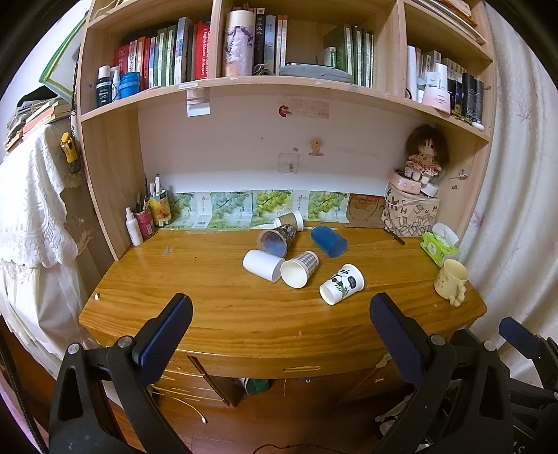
Q: How long is the plain white cup at pixel <260, 264> physically?
A: Around 3.7 in
Q: How far from the camera would you say the doll is?
A: Around 22.6 in
Q: Wider than 6 in? I mean the plain white cup at pixel <260, 264>. Yes or no?
A: No
Q: Could you estimate how far the plain white cup at pixel <260, 264> is from the camera?
A: Around 19.5 in
